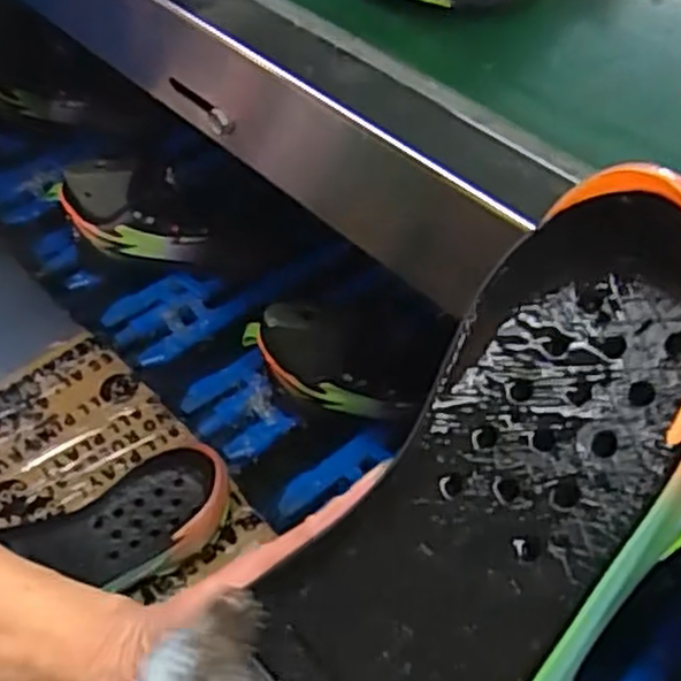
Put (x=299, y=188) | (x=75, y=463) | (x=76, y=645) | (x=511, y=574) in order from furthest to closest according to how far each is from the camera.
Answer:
(x=75, y=463), (x=299, y=188), (x=76, y=645), (x=511, y=574)

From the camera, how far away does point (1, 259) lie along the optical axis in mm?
854

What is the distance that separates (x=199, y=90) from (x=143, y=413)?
33.9 centimetres

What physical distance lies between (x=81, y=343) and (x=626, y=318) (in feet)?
2.025

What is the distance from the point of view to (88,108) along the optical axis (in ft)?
3.202

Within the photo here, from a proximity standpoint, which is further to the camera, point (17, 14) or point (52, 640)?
point (17, 14)

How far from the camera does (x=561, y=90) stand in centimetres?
40.1

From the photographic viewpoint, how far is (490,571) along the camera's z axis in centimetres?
23.2

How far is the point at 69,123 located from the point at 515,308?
86.9 cm

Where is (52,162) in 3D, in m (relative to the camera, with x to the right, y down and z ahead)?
(-0.349, -0.216, 0.993)

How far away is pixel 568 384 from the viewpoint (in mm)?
241

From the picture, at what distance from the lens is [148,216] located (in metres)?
0.818

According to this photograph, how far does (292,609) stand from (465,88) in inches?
10.28

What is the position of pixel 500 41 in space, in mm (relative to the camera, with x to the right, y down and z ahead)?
(82, -153, 423)

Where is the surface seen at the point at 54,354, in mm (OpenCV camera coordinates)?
(-262, 12, 765)

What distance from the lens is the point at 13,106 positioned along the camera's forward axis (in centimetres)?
97.7

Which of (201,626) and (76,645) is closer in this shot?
(201,626)

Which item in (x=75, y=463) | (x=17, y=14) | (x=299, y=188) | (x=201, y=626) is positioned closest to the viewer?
(x=201, y=626)

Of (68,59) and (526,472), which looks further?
(68,59)

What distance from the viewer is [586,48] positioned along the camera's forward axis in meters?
0.419

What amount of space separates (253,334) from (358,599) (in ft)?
1.574

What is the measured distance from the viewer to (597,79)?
16.00 inches

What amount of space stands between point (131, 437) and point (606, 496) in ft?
1.814
